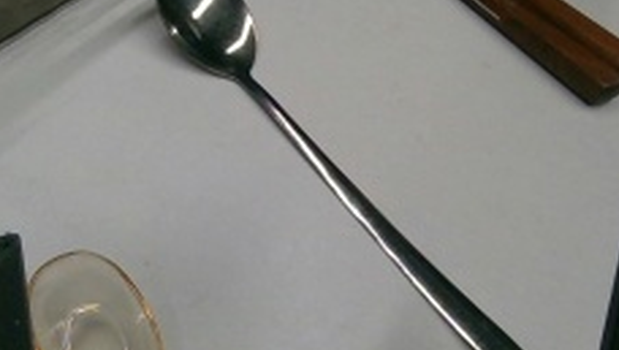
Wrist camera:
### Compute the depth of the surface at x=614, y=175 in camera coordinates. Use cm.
The depth is 22cm.

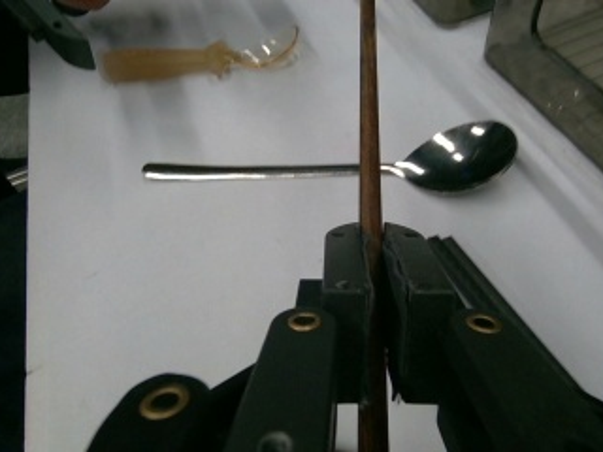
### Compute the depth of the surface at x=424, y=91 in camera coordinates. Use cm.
The depth is 22cm.

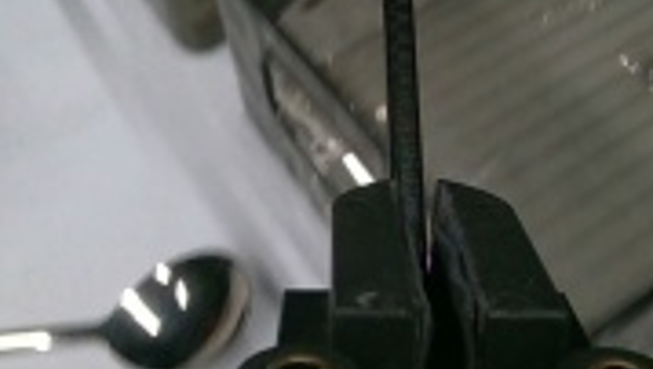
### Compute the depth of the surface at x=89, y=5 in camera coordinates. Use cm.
The depth is 32cm.

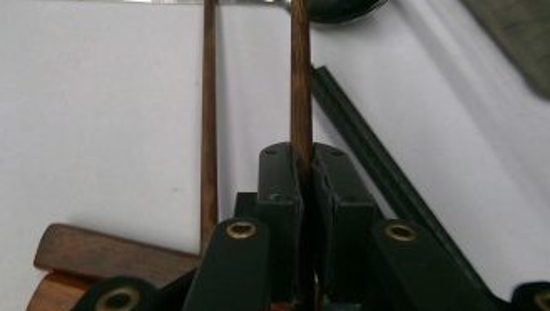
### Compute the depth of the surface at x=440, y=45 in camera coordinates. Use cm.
The depth is 17cm.

